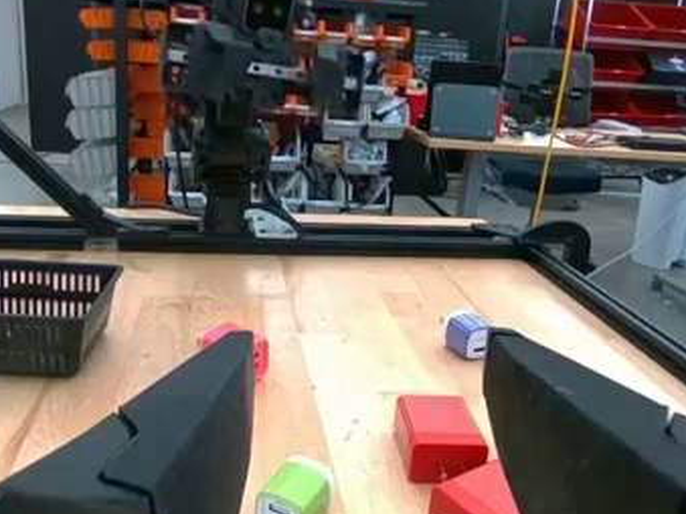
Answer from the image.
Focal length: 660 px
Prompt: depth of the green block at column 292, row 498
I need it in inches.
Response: 12.9

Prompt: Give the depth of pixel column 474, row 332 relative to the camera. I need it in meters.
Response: 0.543

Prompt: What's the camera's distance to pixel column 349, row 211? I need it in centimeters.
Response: 238.2

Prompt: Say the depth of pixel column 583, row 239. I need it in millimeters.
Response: 819

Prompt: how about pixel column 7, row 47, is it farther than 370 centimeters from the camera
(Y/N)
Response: Y

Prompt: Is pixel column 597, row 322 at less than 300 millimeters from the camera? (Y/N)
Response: N

